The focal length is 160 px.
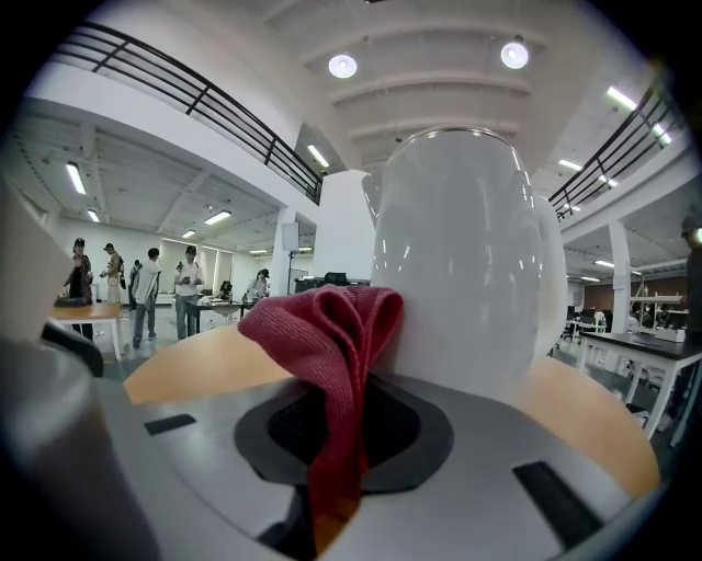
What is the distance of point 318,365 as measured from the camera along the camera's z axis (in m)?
0.076

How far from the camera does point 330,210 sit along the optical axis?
139.24 inches

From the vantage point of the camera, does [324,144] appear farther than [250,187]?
Yes

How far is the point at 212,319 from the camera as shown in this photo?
2.176 m

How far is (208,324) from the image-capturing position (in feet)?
6.960

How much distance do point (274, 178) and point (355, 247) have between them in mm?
1979

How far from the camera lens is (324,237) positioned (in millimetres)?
3575

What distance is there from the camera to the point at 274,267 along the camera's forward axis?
2855 millimetres

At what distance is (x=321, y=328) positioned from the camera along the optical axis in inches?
3.14

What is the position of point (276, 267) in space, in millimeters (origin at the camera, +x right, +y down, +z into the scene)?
(-1259, -382, 2839)

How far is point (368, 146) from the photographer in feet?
16.366

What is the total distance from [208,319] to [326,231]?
281.8cm

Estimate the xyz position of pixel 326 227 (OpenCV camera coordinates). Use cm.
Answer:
(-46.6, -138.1, 356.3)

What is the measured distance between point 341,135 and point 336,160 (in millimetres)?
847

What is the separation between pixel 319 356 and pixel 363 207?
3.628 metres

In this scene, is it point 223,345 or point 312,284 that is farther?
point 312,284

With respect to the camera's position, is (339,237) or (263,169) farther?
(339,237)
